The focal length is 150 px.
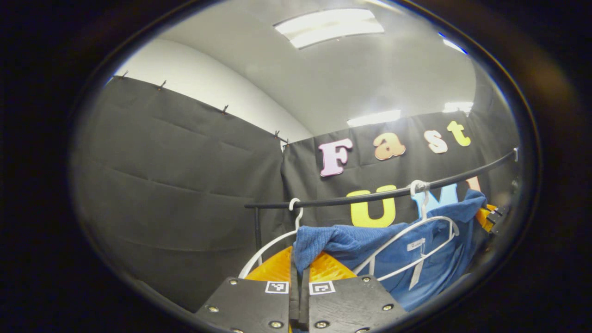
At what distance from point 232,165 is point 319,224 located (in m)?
0.719

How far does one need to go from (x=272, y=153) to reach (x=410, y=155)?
109.9 cm

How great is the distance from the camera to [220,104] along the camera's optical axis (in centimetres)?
112.2

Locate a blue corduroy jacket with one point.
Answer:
[393,250]

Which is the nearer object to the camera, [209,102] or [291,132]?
[209,102]

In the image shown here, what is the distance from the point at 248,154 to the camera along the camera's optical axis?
105.7 cm

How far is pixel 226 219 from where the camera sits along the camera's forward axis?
2.449 feet

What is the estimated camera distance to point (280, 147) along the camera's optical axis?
1399 mm

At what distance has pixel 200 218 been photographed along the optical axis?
627mm

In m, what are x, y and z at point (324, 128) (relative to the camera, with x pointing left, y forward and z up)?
(-0.592, 2.927, 0.944)

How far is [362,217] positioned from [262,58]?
2.062 meters

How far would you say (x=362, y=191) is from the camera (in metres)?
0.887

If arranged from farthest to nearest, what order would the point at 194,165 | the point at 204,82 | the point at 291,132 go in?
the point at 291,132 → the point at 204,82 → the point at 194,165

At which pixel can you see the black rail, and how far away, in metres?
[370, 197], 0.269 metres

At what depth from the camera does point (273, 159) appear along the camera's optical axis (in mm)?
1247

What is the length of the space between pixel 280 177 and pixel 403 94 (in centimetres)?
243.1

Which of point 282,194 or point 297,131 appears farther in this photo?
point 297,131

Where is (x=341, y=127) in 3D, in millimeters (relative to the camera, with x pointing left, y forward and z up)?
(-922, 2845, 971)

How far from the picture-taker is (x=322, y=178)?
3.495 feet
